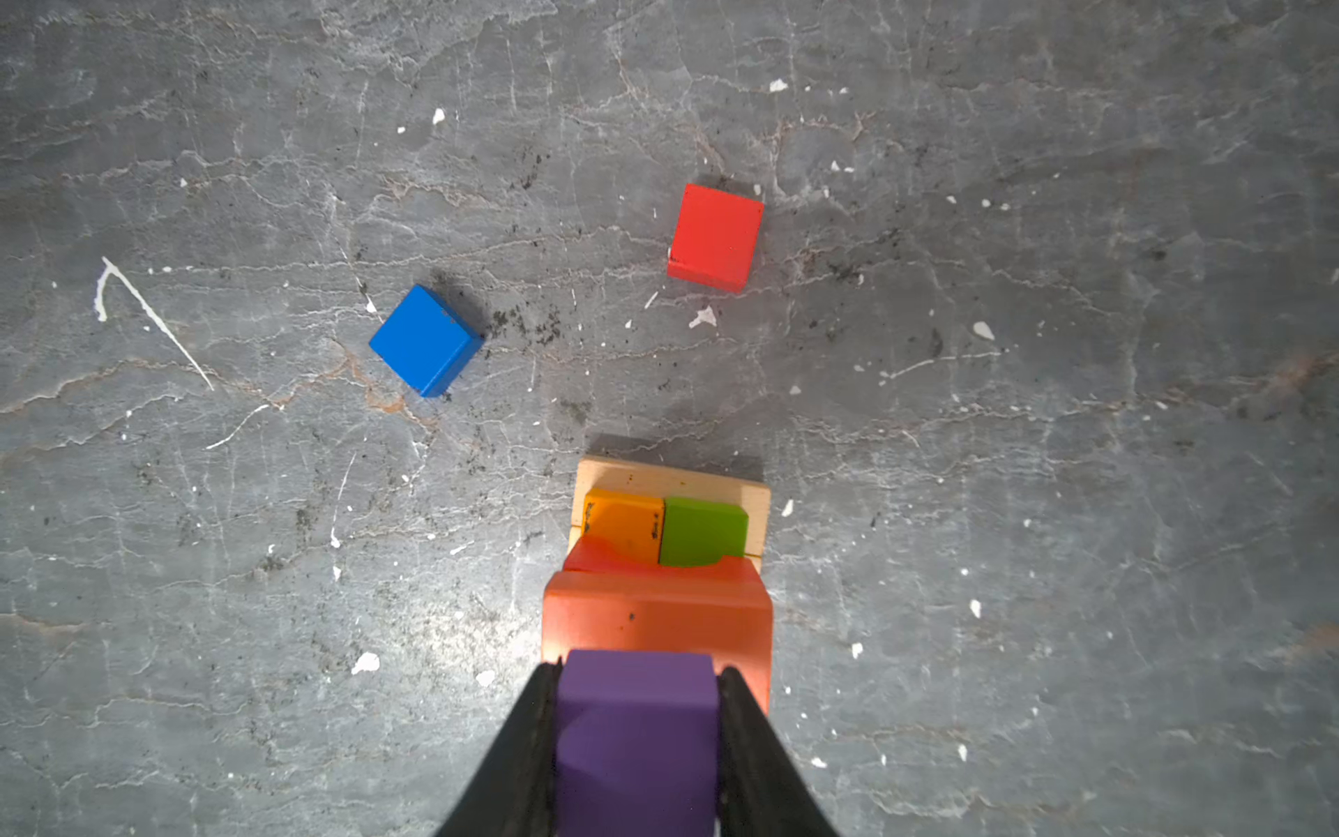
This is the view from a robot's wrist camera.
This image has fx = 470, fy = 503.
- Quick one: depth of the orange-red block at column 654, row 617 (centimetres)? Round it. Digits only.
= 12
- What's the grasp width for the red cube at column 717, row 237 (centimetres)? Round it. Digits only.
= 3
- Tell me the distance between the purple cube at column 636, row 732 and the blue cube at column 425, row 340. I need it in centimetres. Round it. Digits only.
= 15
- What is the distance between the camera and the purple cube at column 636, row 732 (centimetres)? Round it. Digits only.
= 8
